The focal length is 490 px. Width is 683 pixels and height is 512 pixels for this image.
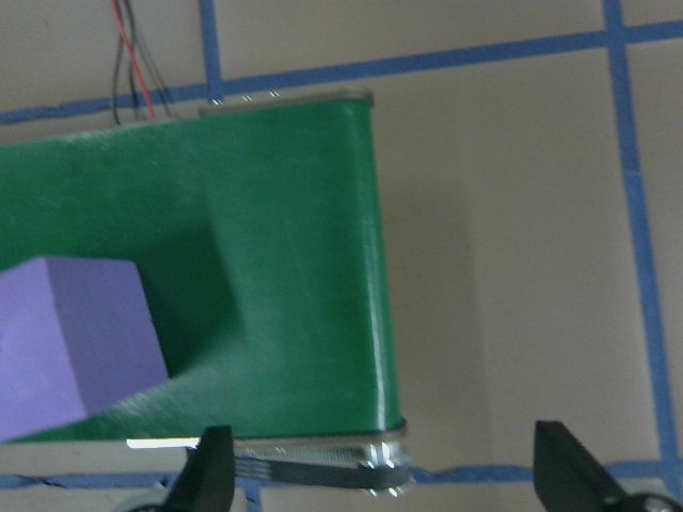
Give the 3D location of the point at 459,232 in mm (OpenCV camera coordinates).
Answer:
(66, -14, 287)

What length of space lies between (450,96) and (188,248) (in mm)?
171

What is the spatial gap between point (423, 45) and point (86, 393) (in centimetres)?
25.1

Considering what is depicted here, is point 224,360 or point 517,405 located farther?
point 517,405

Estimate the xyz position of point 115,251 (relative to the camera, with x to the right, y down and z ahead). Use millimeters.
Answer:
(-114, -2, 245)

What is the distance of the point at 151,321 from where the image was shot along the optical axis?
9.46 inches

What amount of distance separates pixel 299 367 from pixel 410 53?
192 mm

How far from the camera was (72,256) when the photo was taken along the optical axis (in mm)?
249

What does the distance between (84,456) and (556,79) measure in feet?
1.230

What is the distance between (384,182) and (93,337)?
0.174 metres

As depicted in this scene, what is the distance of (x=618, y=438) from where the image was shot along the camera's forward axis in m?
0.273

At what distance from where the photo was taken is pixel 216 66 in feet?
1.014

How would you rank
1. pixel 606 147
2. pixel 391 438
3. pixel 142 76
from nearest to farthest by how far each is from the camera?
pixel 391 438, pixel 606 147, pixel 142 76

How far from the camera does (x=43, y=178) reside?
0.251 meters

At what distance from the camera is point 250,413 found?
23.3 centimetres

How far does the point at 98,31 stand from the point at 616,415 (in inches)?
15.49

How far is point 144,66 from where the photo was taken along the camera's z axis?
31.6 cm

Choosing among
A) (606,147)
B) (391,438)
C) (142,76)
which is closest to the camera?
(391,438)

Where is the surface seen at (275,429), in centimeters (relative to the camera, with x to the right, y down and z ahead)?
(-3.3, 8.1, 23.1)

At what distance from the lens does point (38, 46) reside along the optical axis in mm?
328

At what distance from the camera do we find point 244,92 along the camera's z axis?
306 mm

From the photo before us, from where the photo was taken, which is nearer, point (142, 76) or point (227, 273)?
point (227, 273)

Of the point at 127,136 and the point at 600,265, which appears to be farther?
the point at 600,265
